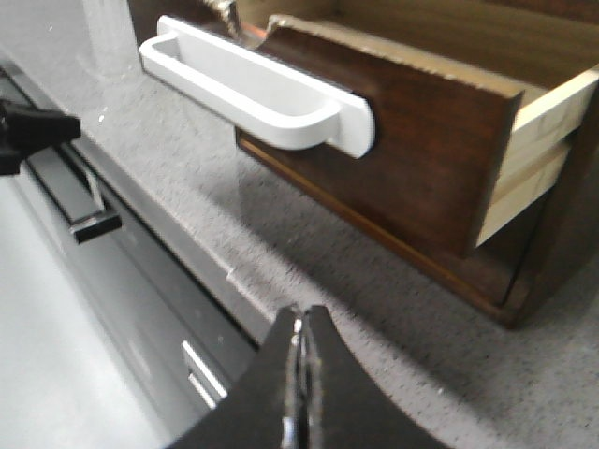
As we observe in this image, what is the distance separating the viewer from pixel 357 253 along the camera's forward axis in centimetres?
38.2

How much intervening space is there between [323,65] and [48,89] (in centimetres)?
57.3

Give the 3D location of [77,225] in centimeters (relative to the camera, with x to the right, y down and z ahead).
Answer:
(-37.8, 1.9, 77.3)

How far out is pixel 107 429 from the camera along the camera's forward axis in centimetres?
117.7

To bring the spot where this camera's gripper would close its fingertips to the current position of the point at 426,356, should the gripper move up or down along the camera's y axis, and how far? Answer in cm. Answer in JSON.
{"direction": "down", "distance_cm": 6.1}

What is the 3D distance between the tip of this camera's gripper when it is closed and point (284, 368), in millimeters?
35

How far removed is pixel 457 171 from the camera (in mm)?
188

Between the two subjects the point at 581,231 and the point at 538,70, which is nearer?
the point at 581,231

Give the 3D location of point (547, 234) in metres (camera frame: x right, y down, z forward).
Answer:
(0.139, 0.011, 0.263)

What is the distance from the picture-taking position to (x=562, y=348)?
1.004 feet

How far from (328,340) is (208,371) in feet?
1.774

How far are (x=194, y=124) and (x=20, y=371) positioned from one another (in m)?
1.139

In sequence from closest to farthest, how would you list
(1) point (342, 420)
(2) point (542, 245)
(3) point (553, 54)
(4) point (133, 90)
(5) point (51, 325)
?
(1) point (342, 420) < (2) point (542, 245) < (3) point (553, 54) < (4) point (133, 90) < (5) point (51, 325)

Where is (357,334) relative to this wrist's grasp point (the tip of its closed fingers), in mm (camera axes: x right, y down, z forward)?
(37, 50, 197)

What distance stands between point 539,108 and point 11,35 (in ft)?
3.140

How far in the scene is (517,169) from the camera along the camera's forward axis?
0.198 meters

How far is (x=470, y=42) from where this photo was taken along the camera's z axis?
14.82 inches

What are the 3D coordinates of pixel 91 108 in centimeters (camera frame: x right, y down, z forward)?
(-27.5, -13.7, 59.9)

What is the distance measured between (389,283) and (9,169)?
1.151 feet

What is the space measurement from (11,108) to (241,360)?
316 millimetres

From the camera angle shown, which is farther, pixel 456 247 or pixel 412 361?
pixel 412 361

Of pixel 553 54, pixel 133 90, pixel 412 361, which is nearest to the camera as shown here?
pixel 412 361

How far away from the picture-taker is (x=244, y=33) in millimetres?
267

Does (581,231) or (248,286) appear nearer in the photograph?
(581,231)

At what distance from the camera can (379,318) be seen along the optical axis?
0.326 meters

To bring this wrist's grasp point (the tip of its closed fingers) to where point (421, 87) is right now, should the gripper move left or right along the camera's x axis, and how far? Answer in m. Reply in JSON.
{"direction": "right", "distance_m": 0.047}

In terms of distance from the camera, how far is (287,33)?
230mm
